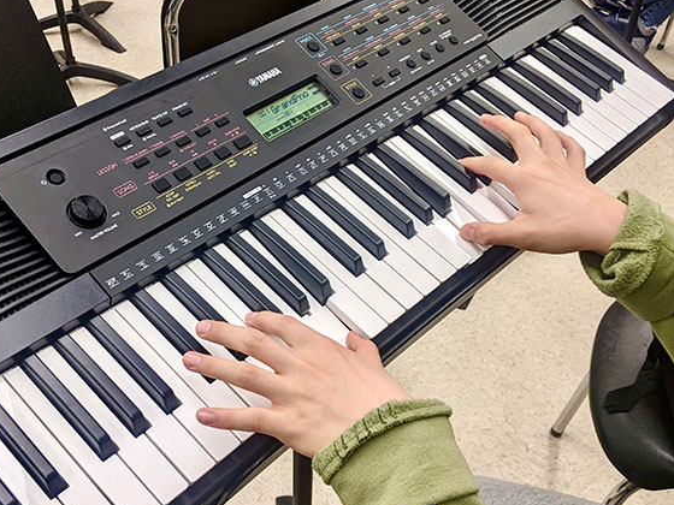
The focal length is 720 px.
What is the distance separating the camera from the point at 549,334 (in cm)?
176

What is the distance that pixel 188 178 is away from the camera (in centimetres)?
74

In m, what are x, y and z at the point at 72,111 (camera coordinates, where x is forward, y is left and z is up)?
(0.74, 0.28, 0.15)

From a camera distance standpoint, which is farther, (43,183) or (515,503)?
(515,503)

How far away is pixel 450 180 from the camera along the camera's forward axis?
87cm

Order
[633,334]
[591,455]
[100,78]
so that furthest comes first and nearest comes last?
[100,78] → [591,455] → [633,334]

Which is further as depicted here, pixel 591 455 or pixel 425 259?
pixel 591 455

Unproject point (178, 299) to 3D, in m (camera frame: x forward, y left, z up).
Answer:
(0.68, 0.15, -0.05)

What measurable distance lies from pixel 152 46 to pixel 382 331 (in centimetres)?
202

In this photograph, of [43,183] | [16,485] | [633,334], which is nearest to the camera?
[16,485]

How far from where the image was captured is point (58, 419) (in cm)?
58

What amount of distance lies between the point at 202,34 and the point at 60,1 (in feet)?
4.03

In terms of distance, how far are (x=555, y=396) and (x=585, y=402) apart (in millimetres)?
76

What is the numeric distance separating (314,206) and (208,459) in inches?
12.3

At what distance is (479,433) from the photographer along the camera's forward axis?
1.53 meters

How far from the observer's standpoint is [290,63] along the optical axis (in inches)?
34.0

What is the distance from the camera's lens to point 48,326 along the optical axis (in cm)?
61

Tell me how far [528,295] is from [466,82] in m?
1.00

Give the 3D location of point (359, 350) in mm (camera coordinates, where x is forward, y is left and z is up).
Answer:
(683, -21, -93)

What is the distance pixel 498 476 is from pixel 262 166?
0.96m

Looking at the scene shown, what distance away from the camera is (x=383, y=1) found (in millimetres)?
974

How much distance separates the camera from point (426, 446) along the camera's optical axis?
2.02 ft

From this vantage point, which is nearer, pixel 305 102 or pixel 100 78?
pixel 305 102
